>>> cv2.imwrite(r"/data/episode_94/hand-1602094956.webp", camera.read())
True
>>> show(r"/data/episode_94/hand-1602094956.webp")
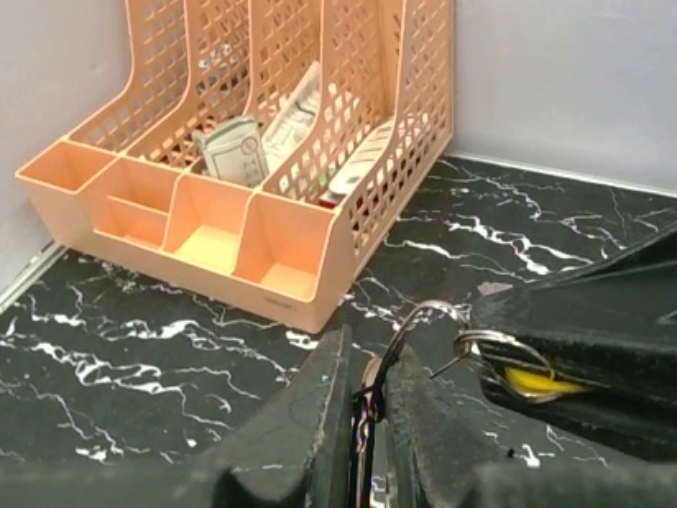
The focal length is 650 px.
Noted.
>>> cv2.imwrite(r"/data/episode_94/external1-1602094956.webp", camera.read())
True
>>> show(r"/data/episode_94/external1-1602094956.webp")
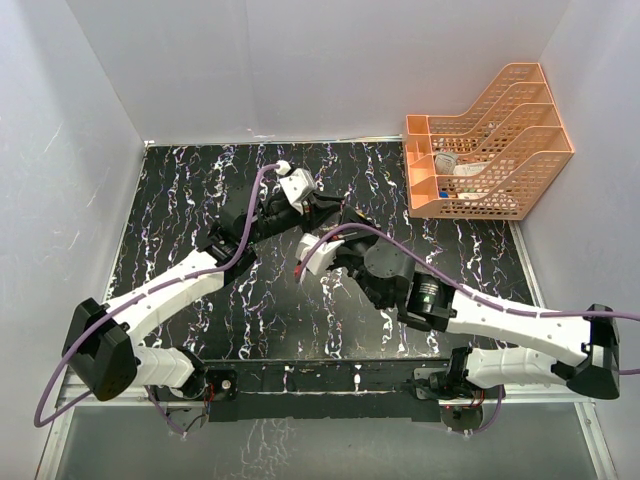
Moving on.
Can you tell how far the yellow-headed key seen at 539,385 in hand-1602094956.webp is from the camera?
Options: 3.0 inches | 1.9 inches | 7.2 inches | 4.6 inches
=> 4.6 inches
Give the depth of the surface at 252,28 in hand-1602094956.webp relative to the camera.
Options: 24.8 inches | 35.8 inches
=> 24.8 inches
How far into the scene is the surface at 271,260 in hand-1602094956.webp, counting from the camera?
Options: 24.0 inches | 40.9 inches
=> 24.0 inches
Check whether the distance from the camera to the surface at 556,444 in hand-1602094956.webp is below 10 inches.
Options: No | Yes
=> No
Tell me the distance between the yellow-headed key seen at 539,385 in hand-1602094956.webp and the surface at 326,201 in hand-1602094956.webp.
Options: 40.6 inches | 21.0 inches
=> 21.0 inches
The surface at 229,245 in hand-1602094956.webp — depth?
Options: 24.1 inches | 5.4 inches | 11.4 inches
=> 24.1 inches
